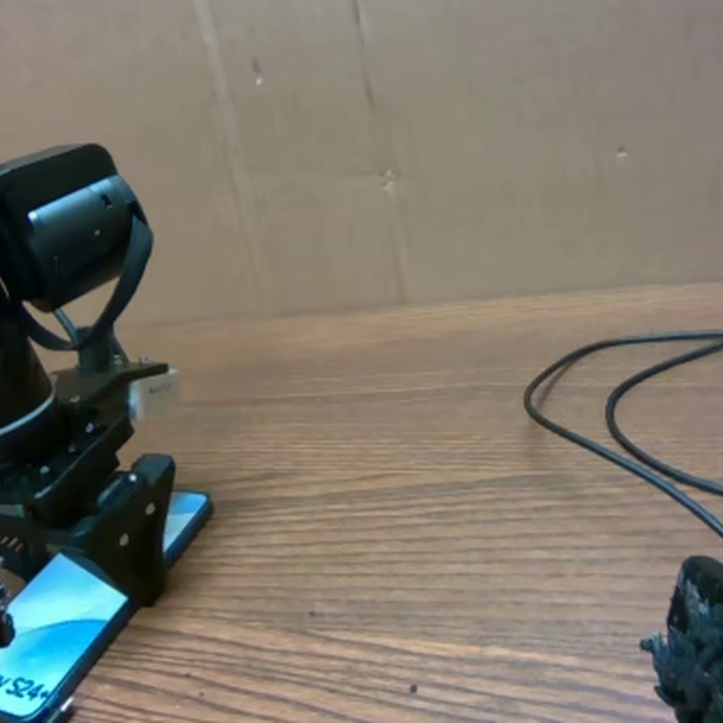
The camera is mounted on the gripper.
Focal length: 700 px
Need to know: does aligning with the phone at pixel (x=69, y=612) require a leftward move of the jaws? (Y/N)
Y

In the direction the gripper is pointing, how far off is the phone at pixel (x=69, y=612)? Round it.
The phone at pixel (x=69, y=612): 19cm.

